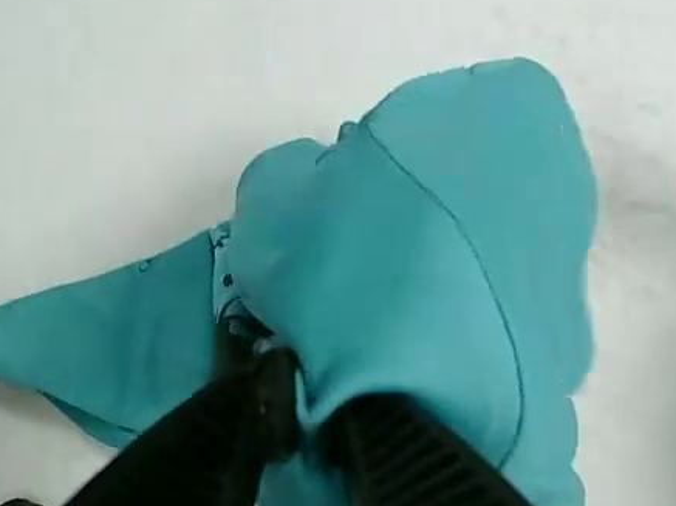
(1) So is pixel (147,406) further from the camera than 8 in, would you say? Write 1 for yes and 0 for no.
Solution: 1
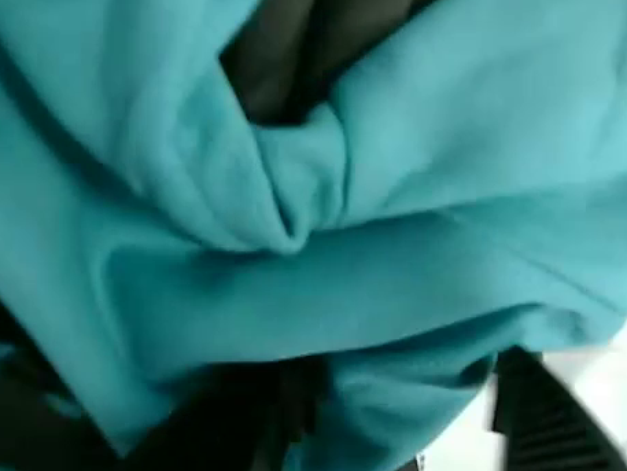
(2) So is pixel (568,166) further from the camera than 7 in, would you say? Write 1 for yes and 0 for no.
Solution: 0
